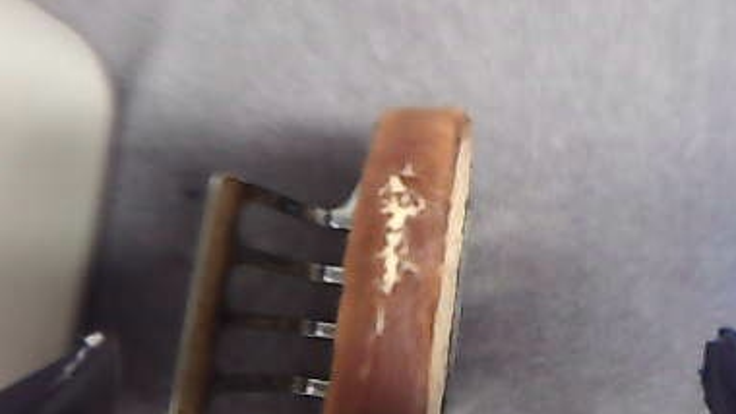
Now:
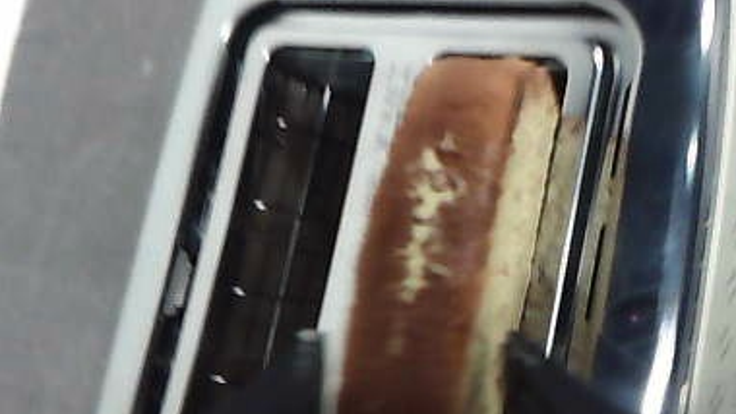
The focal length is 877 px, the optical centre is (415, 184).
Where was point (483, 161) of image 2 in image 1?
moved
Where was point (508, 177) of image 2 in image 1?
moved
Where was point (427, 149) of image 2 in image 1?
moved
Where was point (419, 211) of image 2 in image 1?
moved
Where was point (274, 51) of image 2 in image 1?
out of view
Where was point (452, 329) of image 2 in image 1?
moved
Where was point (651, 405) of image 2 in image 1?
out of view
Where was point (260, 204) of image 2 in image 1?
out of view
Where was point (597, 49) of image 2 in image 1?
out of view
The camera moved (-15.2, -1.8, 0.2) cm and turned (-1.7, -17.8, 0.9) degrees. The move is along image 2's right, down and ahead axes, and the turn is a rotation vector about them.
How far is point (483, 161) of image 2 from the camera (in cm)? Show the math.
Same point in image 1: it moved, so can't triangulate
Estimated depth ≈ 12.0 cm
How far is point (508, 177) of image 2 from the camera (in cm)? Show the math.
Same point in image 1: it moved, so can't triangulate
Estimated depth ≈ 12.2 cm
